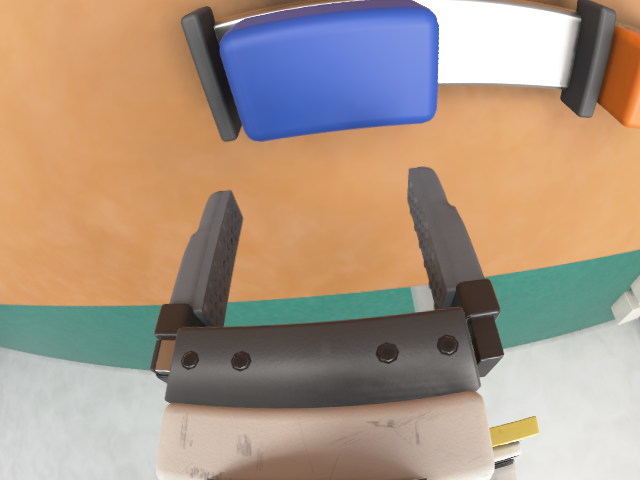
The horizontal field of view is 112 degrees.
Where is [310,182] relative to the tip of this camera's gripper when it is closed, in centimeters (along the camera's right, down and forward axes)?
(-0.8, -2.6, 12.2)

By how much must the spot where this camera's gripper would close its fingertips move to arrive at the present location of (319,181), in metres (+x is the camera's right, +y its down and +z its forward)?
(-0.001, -0.027, 0.121)

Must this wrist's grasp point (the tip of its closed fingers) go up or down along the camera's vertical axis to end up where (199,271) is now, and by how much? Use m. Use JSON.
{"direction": "down", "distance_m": 0.029}

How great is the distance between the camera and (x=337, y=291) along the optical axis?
369mm

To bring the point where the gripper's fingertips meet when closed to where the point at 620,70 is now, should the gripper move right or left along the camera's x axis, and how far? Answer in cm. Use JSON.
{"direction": "right", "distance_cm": 17.1}

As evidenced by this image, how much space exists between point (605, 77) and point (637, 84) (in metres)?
0.027

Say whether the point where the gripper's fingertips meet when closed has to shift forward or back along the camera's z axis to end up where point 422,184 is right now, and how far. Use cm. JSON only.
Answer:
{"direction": "back", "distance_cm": 1.7}

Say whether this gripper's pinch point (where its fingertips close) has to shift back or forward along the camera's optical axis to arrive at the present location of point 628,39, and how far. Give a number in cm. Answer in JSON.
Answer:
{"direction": "back", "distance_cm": 3.2}

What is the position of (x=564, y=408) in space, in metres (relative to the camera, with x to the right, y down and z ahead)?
(2.401, 1.654, 2.292)

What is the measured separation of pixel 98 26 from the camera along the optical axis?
0.473 feet

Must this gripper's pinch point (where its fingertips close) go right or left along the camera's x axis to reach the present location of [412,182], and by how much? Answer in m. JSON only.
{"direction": "right", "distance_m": 0.033}

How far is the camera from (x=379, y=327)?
6.8cm

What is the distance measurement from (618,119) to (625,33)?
53 millimetres

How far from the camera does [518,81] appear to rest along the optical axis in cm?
15.6

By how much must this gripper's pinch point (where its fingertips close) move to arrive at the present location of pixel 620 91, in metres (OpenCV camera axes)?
(0.173, -0.067, -0.011)

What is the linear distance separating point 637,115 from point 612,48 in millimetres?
42

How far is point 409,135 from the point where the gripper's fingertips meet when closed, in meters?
0.123

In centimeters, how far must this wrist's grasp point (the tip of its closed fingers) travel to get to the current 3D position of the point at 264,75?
5.3

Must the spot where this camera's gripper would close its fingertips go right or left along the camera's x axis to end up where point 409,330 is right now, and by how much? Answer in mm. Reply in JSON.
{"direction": "right", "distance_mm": 19}

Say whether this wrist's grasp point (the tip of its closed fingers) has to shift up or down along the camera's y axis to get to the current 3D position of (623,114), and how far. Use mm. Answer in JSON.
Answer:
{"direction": "up", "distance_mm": 54}
